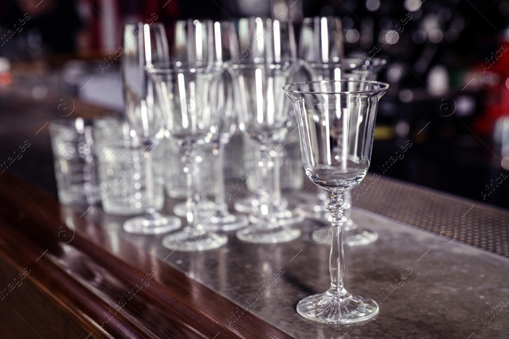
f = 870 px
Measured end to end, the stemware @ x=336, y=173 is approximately 7.4 inches.
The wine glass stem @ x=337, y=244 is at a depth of 27.1 inches.
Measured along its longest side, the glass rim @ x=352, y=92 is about 3.2 inches.
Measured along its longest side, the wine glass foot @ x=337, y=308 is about 2.5 inches.
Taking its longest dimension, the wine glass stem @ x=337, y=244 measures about 3.2 inches.
